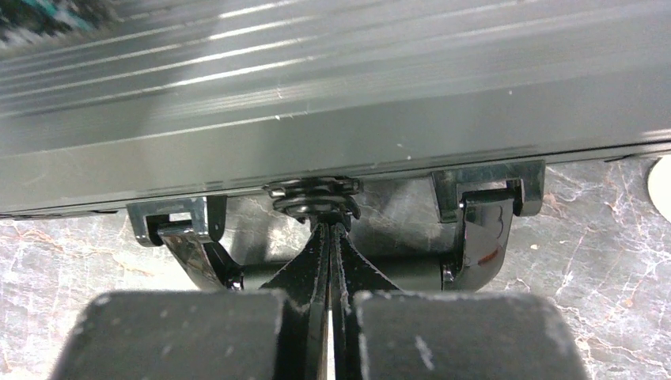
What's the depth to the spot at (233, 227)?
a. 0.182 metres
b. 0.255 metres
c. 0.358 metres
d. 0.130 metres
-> a. 0.182 metres
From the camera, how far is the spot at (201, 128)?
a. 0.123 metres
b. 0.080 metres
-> b. 0.080 metres
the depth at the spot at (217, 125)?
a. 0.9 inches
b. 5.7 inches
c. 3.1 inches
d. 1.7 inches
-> c. 3.1 inches
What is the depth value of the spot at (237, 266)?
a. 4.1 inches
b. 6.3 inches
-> b. 6.3 inches
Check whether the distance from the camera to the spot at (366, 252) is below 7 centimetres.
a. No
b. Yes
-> a. No
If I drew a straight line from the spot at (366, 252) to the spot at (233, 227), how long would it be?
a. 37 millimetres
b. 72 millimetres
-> b. 72 millimetres
